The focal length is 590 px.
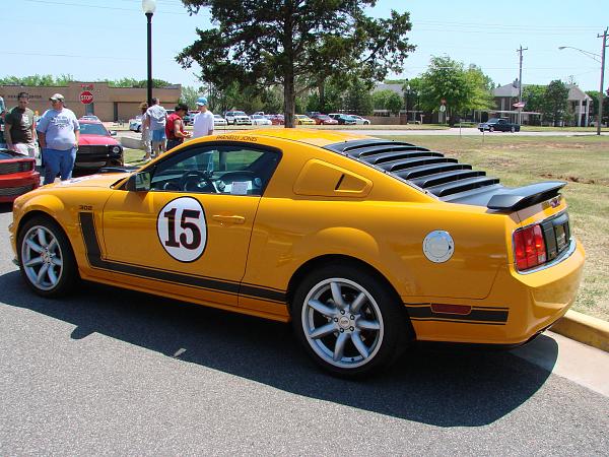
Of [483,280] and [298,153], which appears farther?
[298,153]

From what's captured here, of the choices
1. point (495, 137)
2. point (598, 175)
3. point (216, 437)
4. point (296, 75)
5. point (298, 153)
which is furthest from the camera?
point (495, 137)

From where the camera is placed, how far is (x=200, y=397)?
3543mm

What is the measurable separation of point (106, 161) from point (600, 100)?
4858cm

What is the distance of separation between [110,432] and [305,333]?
1327mm

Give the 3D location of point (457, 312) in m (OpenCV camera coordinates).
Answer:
(0.88, 0.48, 3.38)

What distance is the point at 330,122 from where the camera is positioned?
74625mm

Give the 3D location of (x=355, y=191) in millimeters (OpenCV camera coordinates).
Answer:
(329, -238, 3787)

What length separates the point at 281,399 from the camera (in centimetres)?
355

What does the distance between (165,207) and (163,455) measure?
201cm

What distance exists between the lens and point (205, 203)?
429cm

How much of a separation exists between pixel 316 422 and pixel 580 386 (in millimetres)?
1722

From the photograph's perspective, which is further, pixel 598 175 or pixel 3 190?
pixel 598 175

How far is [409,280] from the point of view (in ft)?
11.3

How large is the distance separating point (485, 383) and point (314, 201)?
63.1 inches

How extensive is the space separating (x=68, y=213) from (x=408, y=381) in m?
3.12

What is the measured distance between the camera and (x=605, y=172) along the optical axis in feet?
47.2

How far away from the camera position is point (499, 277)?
3256mm

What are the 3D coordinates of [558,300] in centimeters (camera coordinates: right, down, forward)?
(151, 43, 351)

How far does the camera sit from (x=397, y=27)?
92.7ft

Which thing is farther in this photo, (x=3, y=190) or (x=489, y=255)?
(x=3, y=190)

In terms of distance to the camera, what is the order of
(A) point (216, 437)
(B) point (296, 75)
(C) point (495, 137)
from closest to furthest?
(A) point (216, 437) < (B) point (296, 75) < (C) point (495, 137)

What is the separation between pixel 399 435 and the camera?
10.3 feet
